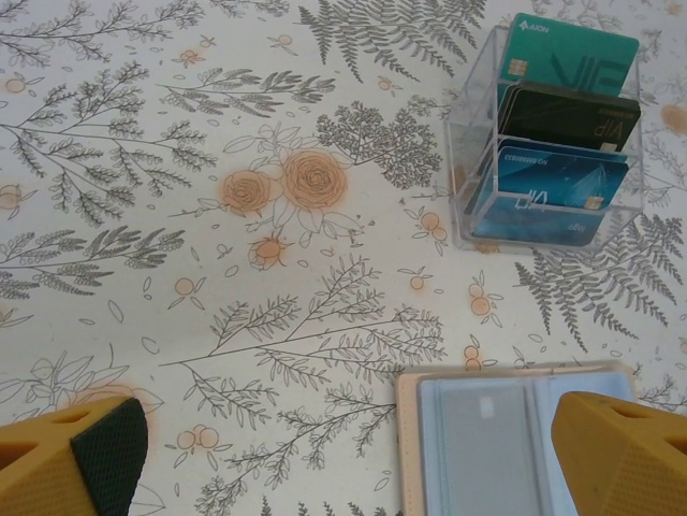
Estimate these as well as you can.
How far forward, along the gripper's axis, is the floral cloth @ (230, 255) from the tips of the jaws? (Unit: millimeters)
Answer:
143
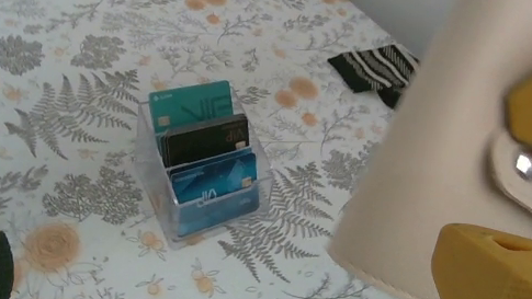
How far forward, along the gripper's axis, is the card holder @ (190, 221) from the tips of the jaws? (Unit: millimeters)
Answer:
213
